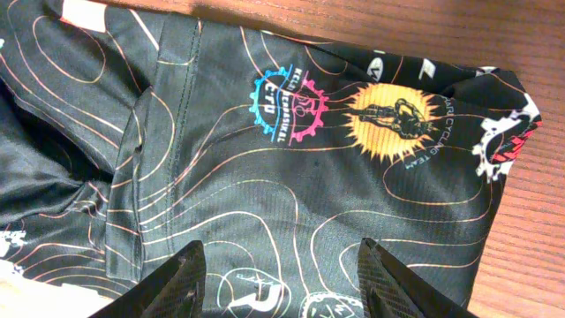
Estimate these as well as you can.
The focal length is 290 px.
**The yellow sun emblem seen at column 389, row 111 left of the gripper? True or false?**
False

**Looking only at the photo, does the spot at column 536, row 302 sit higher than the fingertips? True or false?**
False.

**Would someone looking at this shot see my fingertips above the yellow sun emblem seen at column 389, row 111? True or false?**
False.

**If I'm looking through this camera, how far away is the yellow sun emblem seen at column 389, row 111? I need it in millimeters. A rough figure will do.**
Roughly 124 mm from the viewpoint.

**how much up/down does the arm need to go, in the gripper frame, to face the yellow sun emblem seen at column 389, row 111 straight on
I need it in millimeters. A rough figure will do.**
Approximately 38 mm up.

